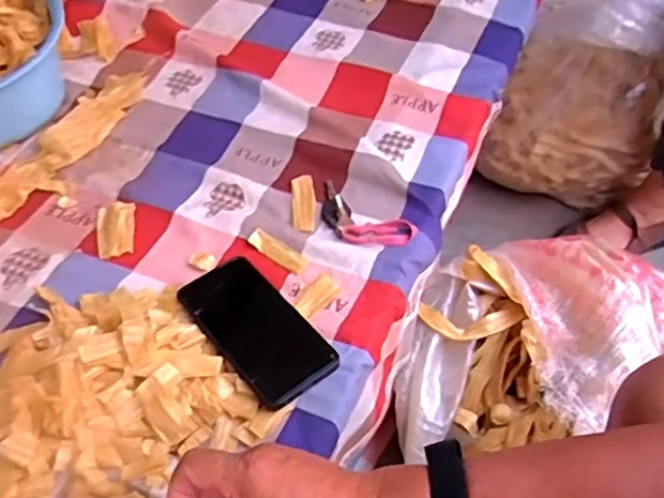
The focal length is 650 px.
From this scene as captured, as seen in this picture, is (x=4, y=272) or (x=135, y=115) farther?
(x=135, y=115)

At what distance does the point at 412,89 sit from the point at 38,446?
532 mm

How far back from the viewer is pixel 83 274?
0.651 m

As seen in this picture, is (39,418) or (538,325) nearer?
(39,418)

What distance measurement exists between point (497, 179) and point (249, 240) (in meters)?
0.532

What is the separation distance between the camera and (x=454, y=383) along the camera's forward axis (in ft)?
2.532

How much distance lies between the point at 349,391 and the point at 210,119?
0.379 m

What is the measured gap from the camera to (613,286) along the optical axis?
697 mm

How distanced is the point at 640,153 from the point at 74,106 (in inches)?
30.69

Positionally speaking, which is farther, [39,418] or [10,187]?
[10,187]

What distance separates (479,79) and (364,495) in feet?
1.791

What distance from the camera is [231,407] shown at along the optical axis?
1.799 ft

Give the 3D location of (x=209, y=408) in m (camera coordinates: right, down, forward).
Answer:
(-0.102, 0.136, 0.547)

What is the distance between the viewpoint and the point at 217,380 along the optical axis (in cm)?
55.9

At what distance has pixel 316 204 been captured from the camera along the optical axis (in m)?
0.683

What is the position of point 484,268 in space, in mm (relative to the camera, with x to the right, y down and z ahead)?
(190, 25, 789)

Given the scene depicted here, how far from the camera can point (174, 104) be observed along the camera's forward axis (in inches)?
31.49

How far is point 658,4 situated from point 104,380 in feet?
2.392

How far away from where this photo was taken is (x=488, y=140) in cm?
99.0

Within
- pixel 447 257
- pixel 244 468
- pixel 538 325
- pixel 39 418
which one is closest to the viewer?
pixel 244 468

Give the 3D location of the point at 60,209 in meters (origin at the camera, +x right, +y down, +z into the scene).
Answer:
(-0.284, -0.039, 0.717)

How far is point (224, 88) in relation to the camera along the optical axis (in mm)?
804

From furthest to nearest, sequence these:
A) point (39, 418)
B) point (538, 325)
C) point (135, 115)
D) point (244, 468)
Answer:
point (135, 115) → point (538, 325) → point (39, 418) → point (244, 468)
